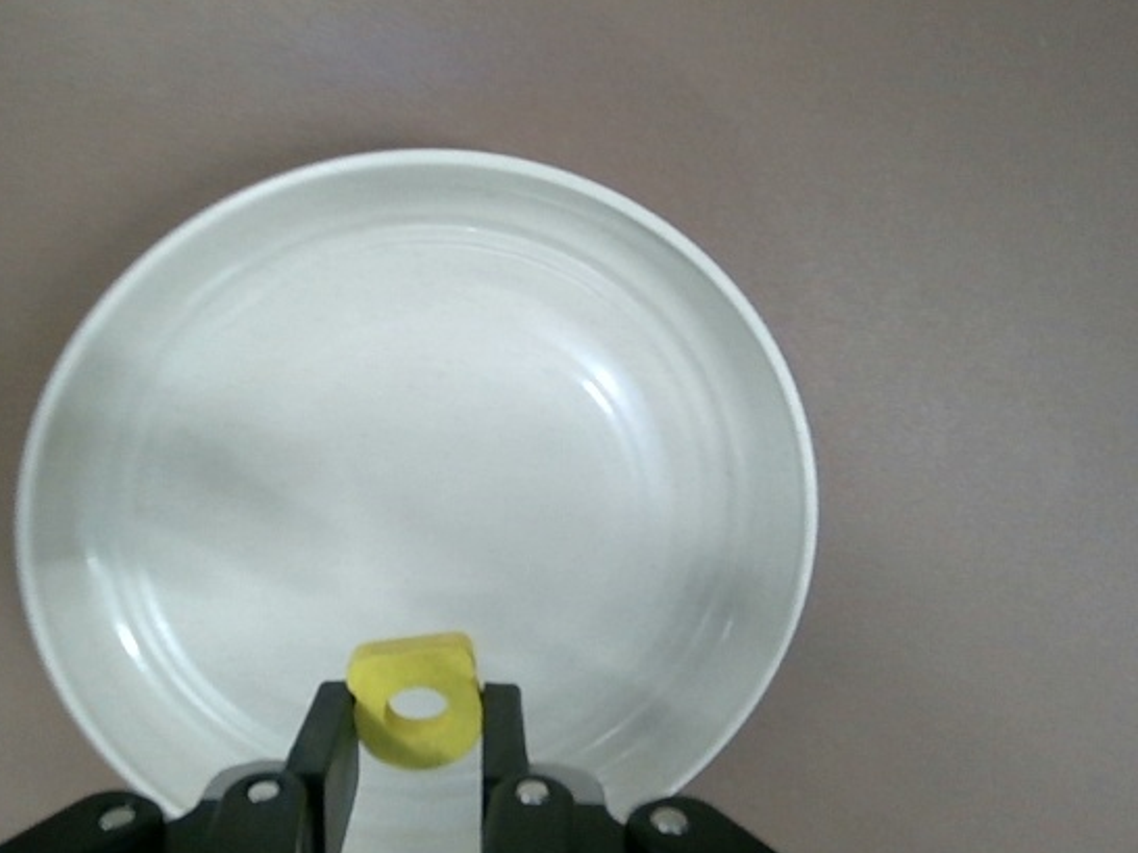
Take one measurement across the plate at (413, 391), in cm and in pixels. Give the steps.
Real size ≈ 19.2 cm
Edge pixels: (22, 480), (814, 484)
Size in pixels = √((814 − 22)² + (484 − 480)²) = 792 px
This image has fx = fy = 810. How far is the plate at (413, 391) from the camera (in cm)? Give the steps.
Depth = focal length × real size / size in pixels = 810 × 19.2 / 792 = 19.6 cm
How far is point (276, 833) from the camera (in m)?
0.109
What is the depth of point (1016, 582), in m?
0.252
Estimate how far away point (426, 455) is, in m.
0.215
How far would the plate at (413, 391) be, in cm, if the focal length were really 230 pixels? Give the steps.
Depth = focal length × real size / size in pixels = 230 × 19.2 / 792 = 5.6 cm
